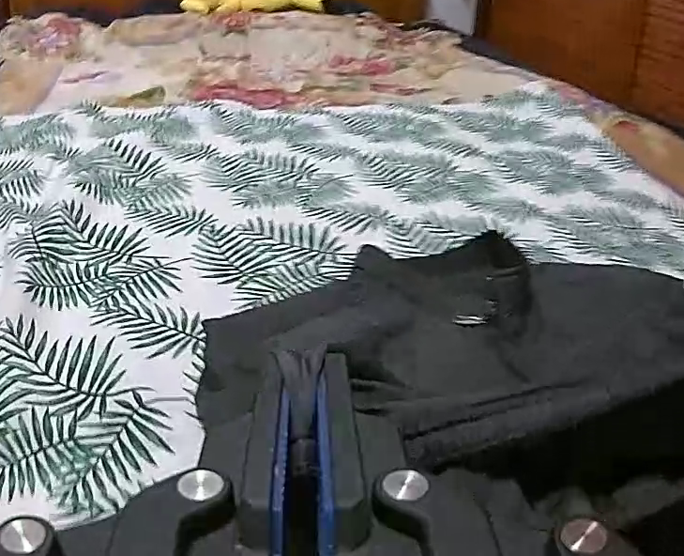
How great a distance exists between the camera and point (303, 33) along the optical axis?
1.499 metres

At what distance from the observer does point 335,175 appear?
0.758 metres

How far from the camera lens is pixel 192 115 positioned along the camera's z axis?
898 millimetres

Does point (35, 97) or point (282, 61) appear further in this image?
point (282, 61)

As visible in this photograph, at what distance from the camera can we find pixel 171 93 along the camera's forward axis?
1047 mm

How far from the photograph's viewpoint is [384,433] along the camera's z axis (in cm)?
9.8

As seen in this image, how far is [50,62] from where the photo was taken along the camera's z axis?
1218 millimetres

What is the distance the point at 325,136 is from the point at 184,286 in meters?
0.444

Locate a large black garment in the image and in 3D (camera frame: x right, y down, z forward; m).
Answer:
(556, 340), at (0.178, 0.054, 0.455)

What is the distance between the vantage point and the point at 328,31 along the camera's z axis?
5.028 feet

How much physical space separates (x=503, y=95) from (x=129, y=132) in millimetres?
717

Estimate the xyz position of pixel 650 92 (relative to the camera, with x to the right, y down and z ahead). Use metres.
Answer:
(0.709, -0.401, 1.125)

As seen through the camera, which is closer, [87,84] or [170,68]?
[87,84]

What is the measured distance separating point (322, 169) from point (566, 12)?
3.390 feet

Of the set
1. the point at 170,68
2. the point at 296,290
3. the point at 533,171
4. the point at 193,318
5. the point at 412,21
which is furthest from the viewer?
the point at 412,21

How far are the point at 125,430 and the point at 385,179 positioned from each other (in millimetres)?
512

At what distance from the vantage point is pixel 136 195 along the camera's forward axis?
2.143 feet

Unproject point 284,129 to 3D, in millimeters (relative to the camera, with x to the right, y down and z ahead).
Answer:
(-90, -234, 884)
